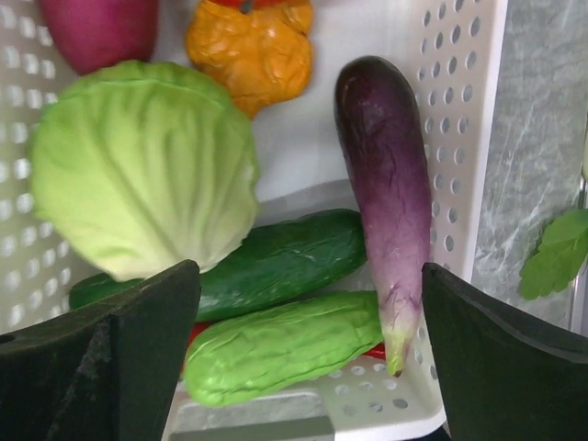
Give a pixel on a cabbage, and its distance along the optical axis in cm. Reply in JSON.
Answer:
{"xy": [143, 165], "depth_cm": 15.0}

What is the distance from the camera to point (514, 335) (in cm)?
7.5

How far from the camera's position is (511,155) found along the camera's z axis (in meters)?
0.27

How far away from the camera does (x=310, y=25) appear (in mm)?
216

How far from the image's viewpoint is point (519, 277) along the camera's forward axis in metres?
0.30

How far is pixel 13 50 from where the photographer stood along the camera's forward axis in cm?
16.7

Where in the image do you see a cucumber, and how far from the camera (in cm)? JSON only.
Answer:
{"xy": [295, 257], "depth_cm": 21.6}

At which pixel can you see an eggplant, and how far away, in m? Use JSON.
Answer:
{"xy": [388, 185], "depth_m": 0.201}

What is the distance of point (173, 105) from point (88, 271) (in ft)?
0.41

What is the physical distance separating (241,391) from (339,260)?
0.08 metres

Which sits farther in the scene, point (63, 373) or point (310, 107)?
point (310, 107)

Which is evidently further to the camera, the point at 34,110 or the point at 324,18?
the point at 324,18

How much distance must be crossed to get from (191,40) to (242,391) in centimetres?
18.0

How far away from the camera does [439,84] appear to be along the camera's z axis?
20.7cm

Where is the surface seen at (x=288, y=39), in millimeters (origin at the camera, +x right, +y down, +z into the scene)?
(-3, -96, 211)

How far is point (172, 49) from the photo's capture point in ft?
0.72

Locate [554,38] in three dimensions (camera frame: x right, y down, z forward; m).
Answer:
(0.179, -0.126, 0.259)

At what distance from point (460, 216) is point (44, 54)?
0.21 meters

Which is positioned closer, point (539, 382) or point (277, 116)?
point (539, 382)

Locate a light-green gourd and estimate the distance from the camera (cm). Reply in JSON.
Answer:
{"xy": [286, 344], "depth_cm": 20.3}

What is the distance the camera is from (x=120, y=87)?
155 mm
